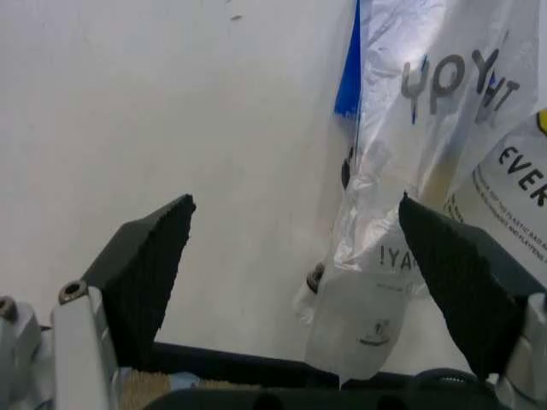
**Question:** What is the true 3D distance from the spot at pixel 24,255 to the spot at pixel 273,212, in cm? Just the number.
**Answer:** 32.3

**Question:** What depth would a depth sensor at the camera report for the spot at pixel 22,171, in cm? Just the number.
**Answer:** 32.1

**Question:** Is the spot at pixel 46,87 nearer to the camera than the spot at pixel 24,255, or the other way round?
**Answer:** spot at pixel 46,87

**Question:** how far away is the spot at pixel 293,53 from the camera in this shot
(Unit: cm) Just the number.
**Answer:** 31.8

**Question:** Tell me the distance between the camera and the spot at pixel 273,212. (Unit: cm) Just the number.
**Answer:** 37.3

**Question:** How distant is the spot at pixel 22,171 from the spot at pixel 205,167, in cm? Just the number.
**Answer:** 21.0

